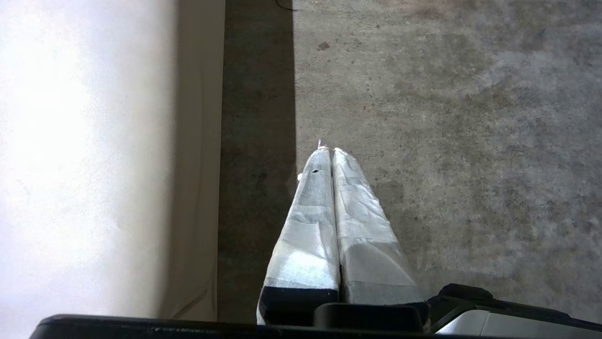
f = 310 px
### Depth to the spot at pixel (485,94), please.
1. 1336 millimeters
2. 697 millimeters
2

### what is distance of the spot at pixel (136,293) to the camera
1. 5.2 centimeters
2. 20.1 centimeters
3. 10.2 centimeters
2

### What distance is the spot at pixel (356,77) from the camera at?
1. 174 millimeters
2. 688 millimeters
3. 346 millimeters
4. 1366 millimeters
2

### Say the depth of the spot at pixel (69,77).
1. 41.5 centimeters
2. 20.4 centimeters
2

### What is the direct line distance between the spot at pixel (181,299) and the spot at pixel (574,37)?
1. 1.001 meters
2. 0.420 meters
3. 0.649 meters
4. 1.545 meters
1

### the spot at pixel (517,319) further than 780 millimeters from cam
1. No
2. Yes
1

